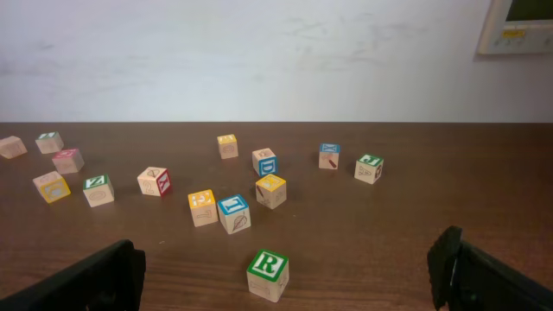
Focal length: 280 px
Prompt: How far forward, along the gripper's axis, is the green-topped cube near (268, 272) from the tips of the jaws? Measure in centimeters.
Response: 11.3

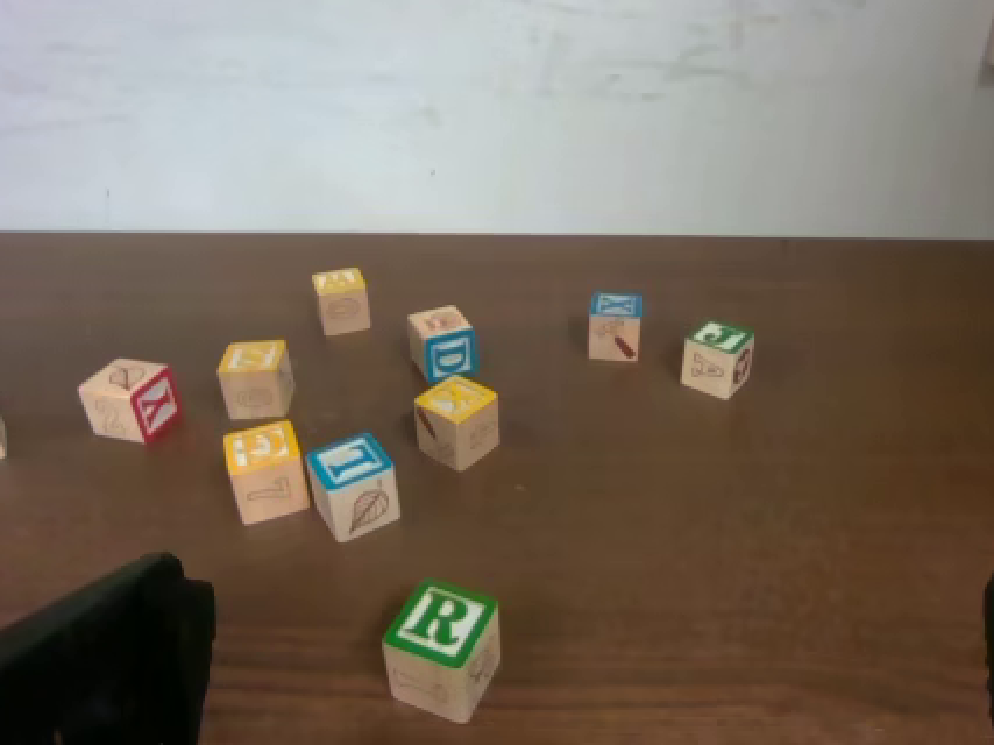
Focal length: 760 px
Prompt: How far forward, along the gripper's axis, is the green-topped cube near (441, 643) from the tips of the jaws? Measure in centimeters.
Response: 11.1

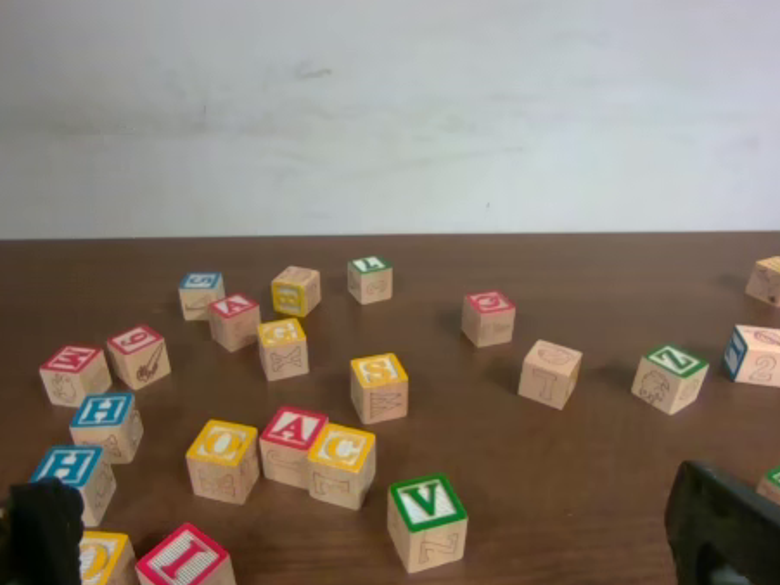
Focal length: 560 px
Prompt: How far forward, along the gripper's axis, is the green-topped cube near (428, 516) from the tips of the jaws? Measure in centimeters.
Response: 12.2

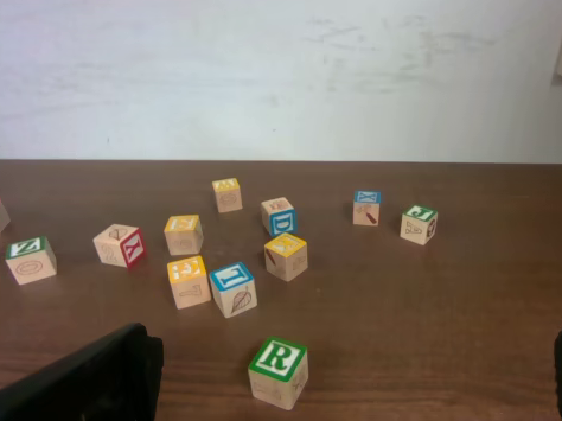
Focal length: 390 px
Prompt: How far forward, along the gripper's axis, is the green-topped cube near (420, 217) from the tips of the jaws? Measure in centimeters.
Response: 30.7

